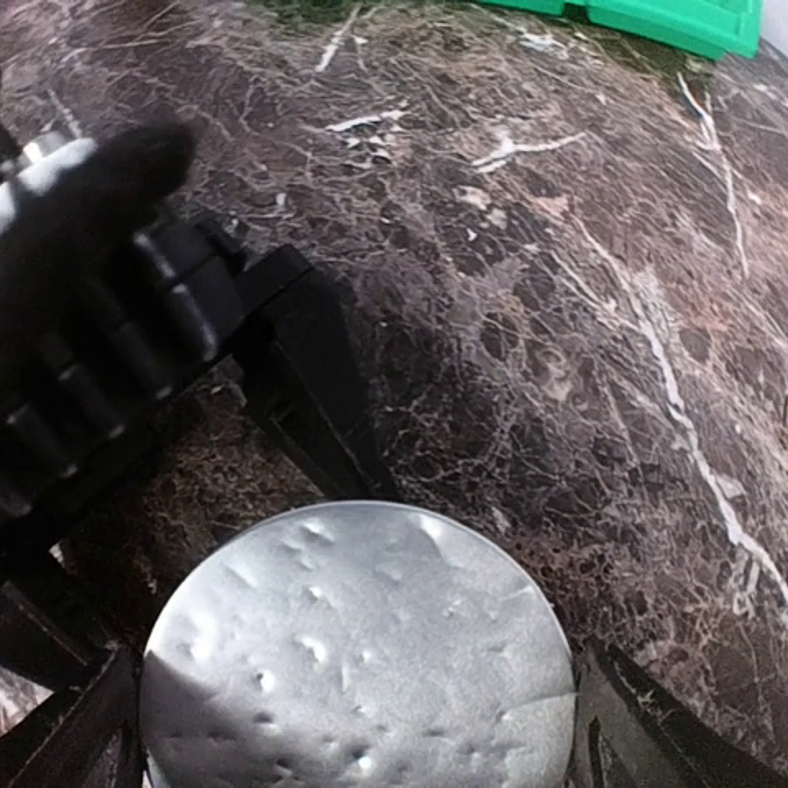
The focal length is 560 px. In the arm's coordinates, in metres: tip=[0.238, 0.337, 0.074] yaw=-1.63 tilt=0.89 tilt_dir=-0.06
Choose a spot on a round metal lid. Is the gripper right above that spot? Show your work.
Round metal lid: at (358, 644)
Where the gripper would land: (357, 680)
Error right in the picture ≈ 0.001 m
Error up in the picture ≈ 0.007 m
Picture right, in the arm's axes = (cos(yaw), sin(yaw)) = (cos(-1.63), sin(-1.63)) = (-0.059, -0.998)
Picture up, in the arm's axes = (-sin(yaw), cos(yaw)) = (0.998, -0.059)
Move = error right · picture right + error up · picture up = 0.001 · (-0.059, -0.998) + 0.007 · (0.998, -0.059) = (0.007, -0.001) m
Target = tip + move = (0.238, 0.337) + (0.007, -0.001) = (0.245, 0.336) m
Distance to move = √(0.007² + (-0.001)²) = 0.007 m
Lined up (within 0.02 m)? 0.007 < 0.02, so yes
